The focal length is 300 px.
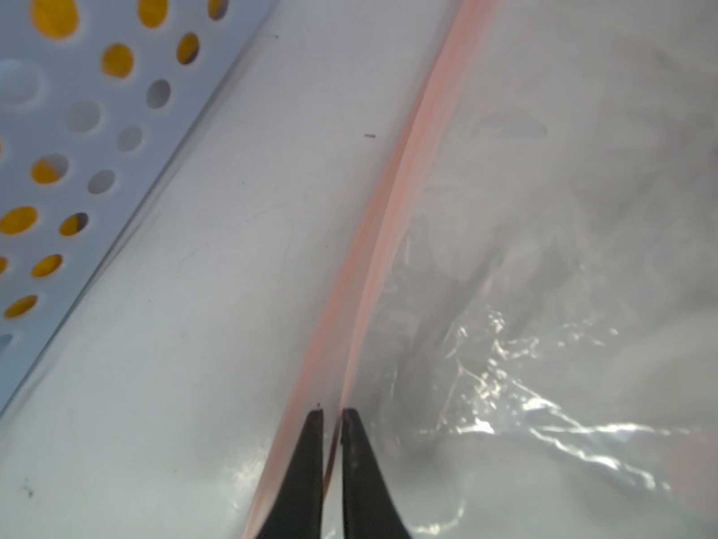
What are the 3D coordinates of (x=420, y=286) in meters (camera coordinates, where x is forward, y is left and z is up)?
(0.103, -0.020, -0.005)

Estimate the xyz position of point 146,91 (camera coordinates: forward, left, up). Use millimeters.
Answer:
(78, 60, 47)

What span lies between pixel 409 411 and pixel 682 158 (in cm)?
11.1

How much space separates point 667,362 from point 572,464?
0.041 m

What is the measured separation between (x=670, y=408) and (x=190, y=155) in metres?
0.173

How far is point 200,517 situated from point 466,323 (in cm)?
11.5

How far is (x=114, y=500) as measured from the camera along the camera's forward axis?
10.7cm

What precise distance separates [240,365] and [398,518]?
0.068m

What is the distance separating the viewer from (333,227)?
0.102m

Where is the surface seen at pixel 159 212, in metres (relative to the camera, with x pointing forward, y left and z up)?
(0.101, 0.072, 0.019)

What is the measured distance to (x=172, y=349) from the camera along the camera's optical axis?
0.343 ft

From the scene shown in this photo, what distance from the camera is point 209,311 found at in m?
0.104

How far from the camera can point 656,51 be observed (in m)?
0.098

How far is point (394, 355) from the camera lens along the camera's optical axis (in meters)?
0.105

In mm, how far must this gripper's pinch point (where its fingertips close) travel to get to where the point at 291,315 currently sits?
36

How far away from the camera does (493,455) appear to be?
0.346 feet

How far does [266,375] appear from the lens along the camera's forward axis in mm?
105

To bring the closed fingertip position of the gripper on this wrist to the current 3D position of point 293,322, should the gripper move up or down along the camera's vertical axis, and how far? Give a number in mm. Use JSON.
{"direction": "up", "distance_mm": 30}

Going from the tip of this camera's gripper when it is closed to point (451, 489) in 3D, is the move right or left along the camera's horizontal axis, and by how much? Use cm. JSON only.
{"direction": "right", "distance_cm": 3.9}

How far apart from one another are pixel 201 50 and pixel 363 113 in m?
0.052

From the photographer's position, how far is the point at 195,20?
0.256 ft

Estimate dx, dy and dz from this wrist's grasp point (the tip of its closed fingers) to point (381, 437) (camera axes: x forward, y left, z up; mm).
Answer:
(10, -16, -6)
